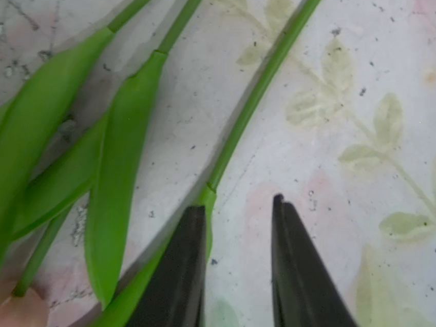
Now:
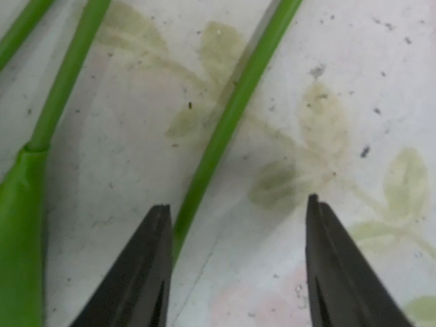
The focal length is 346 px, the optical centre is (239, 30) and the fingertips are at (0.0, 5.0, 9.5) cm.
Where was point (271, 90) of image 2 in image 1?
[307, 40]
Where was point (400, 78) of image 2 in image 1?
[387, 43]
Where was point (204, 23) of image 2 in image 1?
out of view
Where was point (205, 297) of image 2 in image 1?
[245, 192]
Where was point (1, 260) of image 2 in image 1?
[126, 126]
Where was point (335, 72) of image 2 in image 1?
[346, 34]
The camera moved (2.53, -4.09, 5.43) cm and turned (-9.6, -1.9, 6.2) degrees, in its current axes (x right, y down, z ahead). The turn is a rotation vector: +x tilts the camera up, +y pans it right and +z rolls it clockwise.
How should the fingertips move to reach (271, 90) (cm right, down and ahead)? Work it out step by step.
In image 1: (307, 40)
Lens distortion: small
With the camera's turn undone = (307, 40) rotated by (9.6, 1.9, -6.2) degrees = (317, -27)
Parallax in y = -27 − 90 = -117 px
Pixels from centre = -27 − 30 = -57 px
Depth = (focal length × move down − pixels from centre × move ahead) ÷ parallax = (346 × (-4.09) − (-57) × 5.43) ÷ (-117) = (-1415.14 − (-309.51)) ÷ (-117) = -1105.63 ÷ (-117) = 9.4 cm
Right of the camera = (x − centre x) × depth ÷ focal length = (271 − 239) × 9.4 ÷ 346 = 0.9 cm
Down from the camera = (y − centre y) × depth ÷ focal length = (90 − 30) × 9.4 ÷ 346 = 1.6 cm
Offset = (right, down, depth) − fingertips = (0.9, 1.6, 9.4) − (0.0, 5.0, 9.5) = (0.9, -3.4, -0.1) cm
Is that point where the fingertips would close? no
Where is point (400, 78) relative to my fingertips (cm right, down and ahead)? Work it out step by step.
In image 1: (387, 43)
Lens distortion: small
With the camera's turn undone = (387, 43) rotated by (9.6, 1.9, -6.2) degrees = (400, -33)
Parallax in y = -33 − 78 = -111 px
Pixels from centre = -33 − 30 = -63 px
Depth = (focal length × move down − pixels from centre × move ahead) ÷ parallax = (346 × (-4.09) − (-63) × 5.43) ÷ (-111) = (-1415.14 − (-342.09)) ÷ (-111) = -1073.05 ÷ (-111) = 9.7 cm
Right of the camera = (x − centre x) × depth ÷ focal length = (400 − 239) × 9.7 ÷ 346 = 4.5 cm
Down from the camera = (y − centre y) × depth ÷ focal length = (78 − 30) × 9.7 ÷ 346 = 1.3 cm
Offset = (right, down, depth) − fingertips = (4.5, 1.3, 9.7) − (0.0, 5.0, 9.5) = (4.5, -3.7, 0.2) cm
Is that point where the fingertips would close? no
